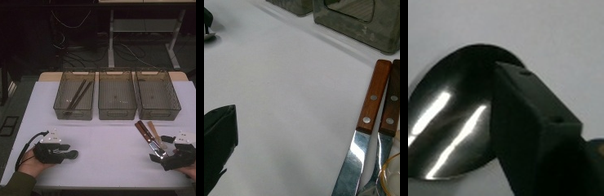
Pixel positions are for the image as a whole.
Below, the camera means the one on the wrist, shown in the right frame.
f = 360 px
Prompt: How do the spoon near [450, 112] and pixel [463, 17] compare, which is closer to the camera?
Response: Pretty sure it's the spoon near [450, 112].

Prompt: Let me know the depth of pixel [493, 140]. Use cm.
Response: Approximately 10.1 centimetres.

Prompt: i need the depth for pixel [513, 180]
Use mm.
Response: That's 89 millimetres.

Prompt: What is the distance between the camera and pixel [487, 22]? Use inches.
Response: Estimated at 6.0 inches.

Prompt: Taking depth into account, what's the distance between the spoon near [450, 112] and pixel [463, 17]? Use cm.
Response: That's roughly 5.1 centimetres.

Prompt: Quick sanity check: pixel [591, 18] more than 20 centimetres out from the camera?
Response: Nope

